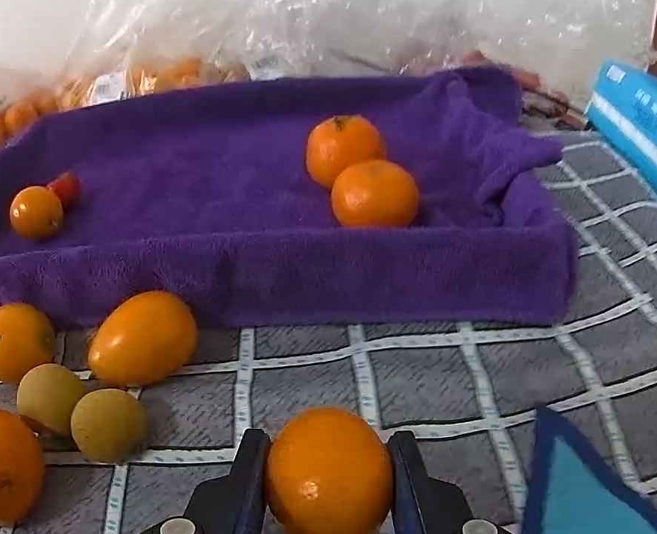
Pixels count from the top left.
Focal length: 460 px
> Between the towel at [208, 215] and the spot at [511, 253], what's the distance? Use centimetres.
15.1
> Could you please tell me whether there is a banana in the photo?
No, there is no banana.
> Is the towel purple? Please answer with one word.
Yes
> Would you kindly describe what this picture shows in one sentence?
A gripper holds a round orange fruit above a grey checked cloth, with more fruit lying to the left and a few pieces resting on a purple towel behind.
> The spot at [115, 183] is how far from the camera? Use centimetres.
27.6
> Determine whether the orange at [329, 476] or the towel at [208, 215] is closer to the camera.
orange
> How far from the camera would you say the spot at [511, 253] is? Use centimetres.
16.2
